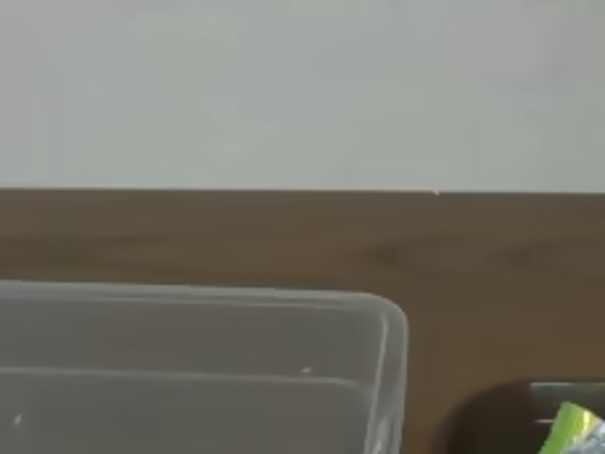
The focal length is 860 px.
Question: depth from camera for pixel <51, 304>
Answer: Roughly 31.0 cm from the viewpoint.

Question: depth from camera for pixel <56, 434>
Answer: Roughly 33.2 cm from the viewpoint.

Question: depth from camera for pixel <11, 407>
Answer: Roughly 33.0 cm from the viewpoint.

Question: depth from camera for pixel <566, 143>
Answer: Roughly 59.3 cm from the viewpoint.

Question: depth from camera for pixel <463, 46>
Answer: Roughly 57.8 cm from the viewpoint.

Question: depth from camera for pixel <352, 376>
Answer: Roughly 29.6 cm from the viewpoint.

